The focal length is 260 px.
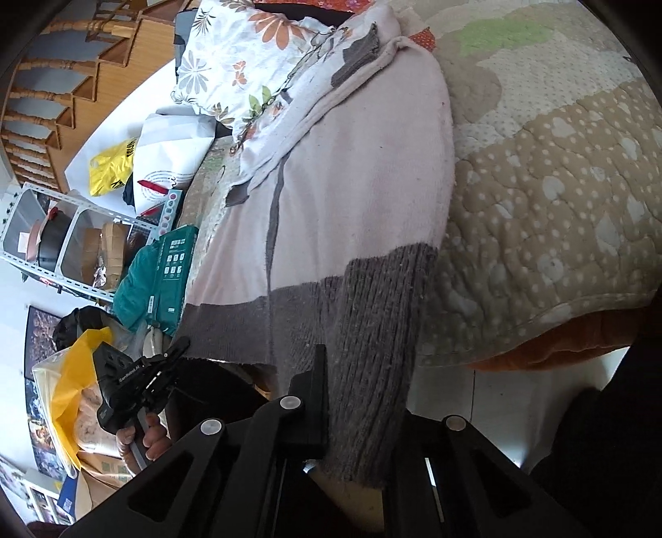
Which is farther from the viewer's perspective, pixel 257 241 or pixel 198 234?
pixel 198 234

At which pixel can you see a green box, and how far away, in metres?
[165,272], 0.703 metres

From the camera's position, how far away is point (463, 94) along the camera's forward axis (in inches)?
4.58

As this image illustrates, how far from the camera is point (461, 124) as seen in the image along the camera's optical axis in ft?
0.38

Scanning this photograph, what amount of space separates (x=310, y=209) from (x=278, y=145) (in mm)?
191

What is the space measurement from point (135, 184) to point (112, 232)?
30.2 cm

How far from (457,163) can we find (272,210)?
226mm

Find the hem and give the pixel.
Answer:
(372, 331)

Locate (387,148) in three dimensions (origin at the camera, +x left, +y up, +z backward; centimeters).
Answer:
(-4.2, 9.6, -15.6)

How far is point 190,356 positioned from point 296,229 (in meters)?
0.22

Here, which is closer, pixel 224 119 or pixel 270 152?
pixel 270 152

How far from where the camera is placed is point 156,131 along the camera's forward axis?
702 millimetres

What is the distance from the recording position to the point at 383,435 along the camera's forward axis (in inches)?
2.72

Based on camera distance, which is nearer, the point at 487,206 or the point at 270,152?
the point at 487,206

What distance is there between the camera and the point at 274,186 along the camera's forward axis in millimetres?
313

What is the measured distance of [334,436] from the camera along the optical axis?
0.08 metres

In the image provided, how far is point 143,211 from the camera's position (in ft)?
2.74

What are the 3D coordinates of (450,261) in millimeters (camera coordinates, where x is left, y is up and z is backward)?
(-68, 13, -128)

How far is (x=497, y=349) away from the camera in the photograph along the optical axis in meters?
0.11
